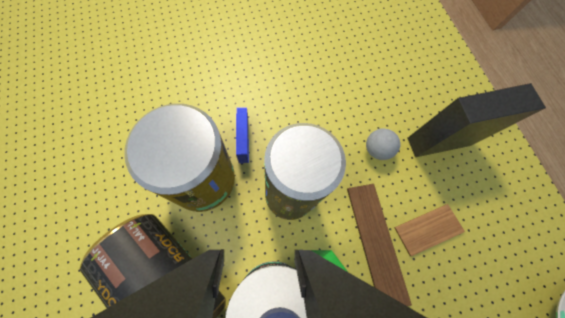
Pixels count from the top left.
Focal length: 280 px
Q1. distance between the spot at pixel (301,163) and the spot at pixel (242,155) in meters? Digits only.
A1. 0.122

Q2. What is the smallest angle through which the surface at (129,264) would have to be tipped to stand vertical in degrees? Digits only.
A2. 79

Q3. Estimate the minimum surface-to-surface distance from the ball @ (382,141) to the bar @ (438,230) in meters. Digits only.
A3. 0.066

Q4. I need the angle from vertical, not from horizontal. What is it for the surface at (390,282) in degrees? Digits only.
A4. 90

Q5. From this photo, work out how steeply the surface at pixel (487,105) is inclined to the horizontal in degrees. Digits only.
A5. 0

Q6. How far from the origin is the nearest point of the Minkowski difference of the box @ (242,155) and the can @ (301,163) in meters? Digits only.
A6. 0.032

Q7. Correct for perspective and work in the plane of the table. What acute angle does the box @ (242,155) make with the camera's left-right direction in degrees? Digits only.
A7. 88

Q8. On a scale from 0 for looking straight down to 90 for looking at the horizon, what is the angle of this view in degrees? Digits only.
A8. 18

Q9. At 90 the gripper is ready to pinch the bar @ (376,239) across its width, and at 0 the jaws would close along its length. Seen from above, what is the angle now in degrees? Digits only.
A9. 80

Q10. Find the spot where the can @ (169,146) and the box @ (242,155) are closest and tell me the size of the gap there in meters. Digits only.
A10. 0.007

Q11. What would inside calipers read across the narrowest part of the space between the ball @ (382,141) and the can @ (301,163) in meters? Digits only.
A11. 0.071

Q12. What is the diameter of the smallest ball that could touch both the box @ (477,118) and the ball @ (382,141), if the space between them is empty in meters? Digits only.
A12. 0.021

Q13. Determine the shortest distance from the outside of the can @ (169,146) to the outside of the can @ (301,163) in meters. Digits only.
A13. 0.035

